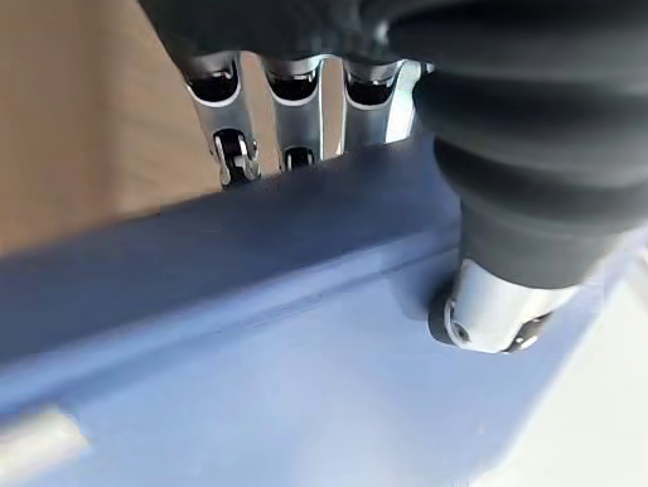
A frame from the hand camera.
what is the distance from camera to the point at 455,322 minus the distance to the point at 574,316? About -3.3 centimeters.
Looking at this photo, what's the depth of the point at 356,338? About 10.0 centimeters.
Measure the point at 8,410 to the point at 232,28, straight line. About 8.8 centimeters.
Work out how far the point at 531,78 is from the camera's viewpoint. About 4.9 centimeters.
